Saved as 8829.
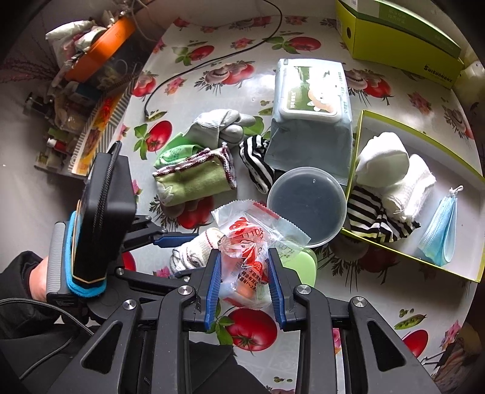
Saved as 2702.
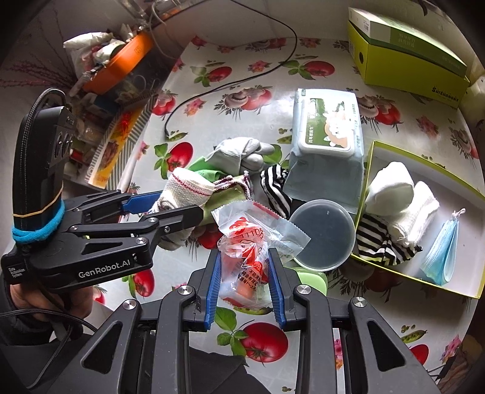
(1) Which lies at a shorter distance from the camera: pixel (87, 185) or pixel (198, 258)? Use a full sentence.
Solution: Pixel (87, 185) and pixel (198, 258) differ in depth, and the closer of them is pixel (198, 258).
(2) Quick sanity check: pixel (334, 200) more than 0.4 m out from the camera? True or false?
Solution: false
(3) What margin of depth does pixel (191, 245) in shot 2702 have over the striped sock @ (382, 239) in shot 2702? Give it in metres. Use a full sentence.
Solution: The distance from the camera to pixel (191, 245) in shot 2702 minus the distance to the striped sock @ (382, 239) in shot 2702 comes out to 0.119 m.
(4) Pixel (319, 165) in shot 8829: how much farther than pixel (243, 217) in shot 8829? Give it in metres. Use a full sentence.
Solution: Along the optical axis, pixel (319, 165) in shot 8829 lies beyond pixel (243, 217) in shot 8829 by 0.055 m.
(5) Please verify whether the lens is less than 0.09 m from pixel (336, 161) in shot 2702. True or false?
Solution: false
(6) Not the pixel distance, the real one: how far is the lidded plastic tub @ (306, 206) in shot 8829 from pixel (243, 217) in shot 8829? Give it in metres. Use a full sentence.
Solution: The distance from the lidded plastic tub @ (306, 206) in shot 8829 to pixel (243, 217) in shot 8829 is 0.062 m.
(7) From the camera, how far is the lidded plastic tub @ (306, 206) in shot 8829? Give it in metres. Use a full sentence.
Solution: The image puts the lidded plastic tub @ (306, 206) in shot 8829 at a depth of 0.155 m.
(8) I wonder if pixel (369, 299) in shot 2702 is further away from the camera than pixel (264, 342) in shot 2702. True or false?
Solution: false
